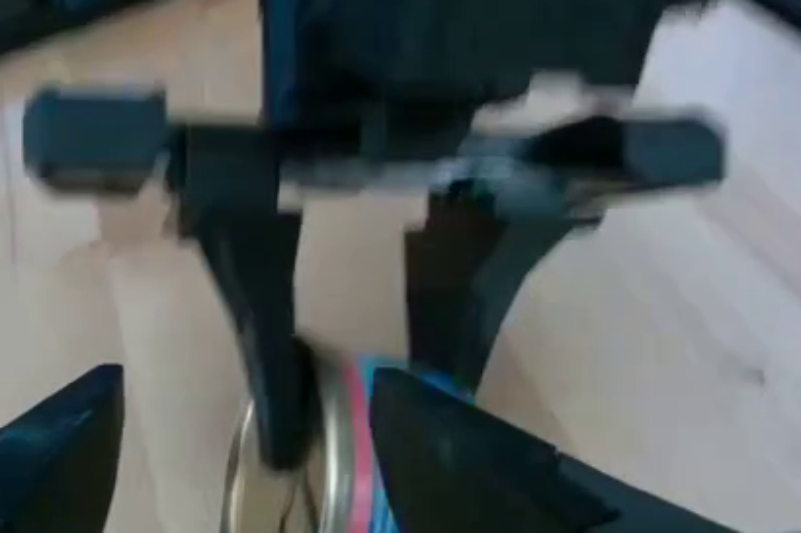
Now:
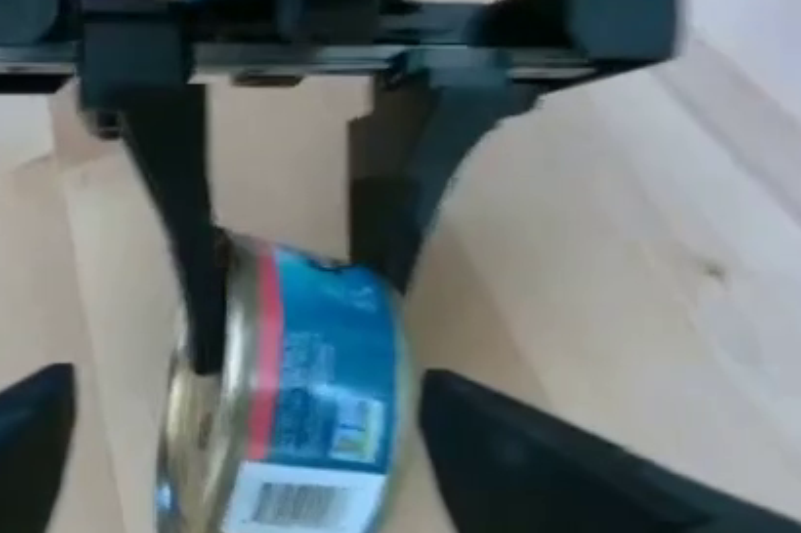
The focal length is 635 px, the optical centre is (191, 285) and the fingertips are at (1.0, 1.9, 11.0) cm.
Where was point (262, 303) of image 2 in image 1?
[353, 408]
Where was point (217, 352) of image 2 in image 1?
[300, 448]
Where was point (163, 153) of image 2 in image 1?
[253, 268]
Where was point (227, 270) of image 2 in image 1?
[316, 372]
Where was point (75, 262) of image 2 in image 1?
[124, 349]
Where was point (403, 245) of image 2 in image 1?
[471, 351]
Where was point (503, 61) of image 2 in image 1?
[561, 188]
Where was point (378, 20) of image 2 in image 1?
[454, 150]
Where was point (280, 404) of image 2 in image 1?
[374, 511]
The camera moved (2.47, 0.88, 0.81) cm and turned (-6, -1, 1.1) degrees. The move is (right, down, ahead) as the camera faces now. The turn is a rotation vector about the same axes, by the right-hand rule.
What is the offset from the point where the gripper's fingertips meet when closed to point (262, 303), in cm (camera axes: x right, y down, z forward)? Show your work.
Same point in image 1: (353, 408)
Lens distortion: small
Corrected for the turn = (353, 408) rotated by (6, 1, -1.1) degrees = (364, 337)
Shift in x = 364 − 262 = 102 px
Pixels from centre = 364 − 191 = 173 px
Depth = (focal length × move right − pixels from centre × move ahead) / shift = (635 × 2.47 − 173 × 0.81) / 102 = (1568.45 − 140.13) / 102 = 1428.32 / 102 = 14.0 cm
Right of the camera = (x − centre x) × depth / focal length = (262 − 191) × 14.0 / 635 = 1.6 cm
Down from the camera = (y − centre y) × depth / focal length = (303 − 285) × 14.0 / 635 = 0.4 cm
From the fingertips = (right, down, depth) − fingertips = (1.6, 0.4, 14.0) − (1.0, 1.9, 11.0) = (0.6, -1.5, 3.0) cm
Between the fingers? no
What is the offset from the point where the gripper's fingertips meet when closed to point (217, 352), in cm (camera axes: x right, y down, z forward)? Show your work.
Same point in image 1: (300, 448)
Lens distortion: small
Corrected for the turn = (300, 448) rotated by (6, 1, -1.1) degrees = (311, 377)
Shift in x = 311 − 217 = 94 px
Pixels from centre = 311 − 191 = 120 px
Depth = (focal length × move right − pixels from centre × move ahead) / shift = (635 × 2.47 − 120 × 0.81) / 94 = (1568.45 − 97.2) / 94 = 1471.25 / 94 = 15.7 cm
Right of the camera = (x − centre x) × depth / focal length = (217 − 191) × 15.7 / 635 = 0.6 cm
Down from the camera = (y − centre y) × depth / focal length = (352 − 285) × 15.7 / 635 = 1.7 cm
From the fingertips = (right, down, depth) − fingertips = (0.6, 1.7, 15.7) − (1.0, 1.9, 11.0) = (-0.4, -0.2, 4.7) cm
Between the fingers? no
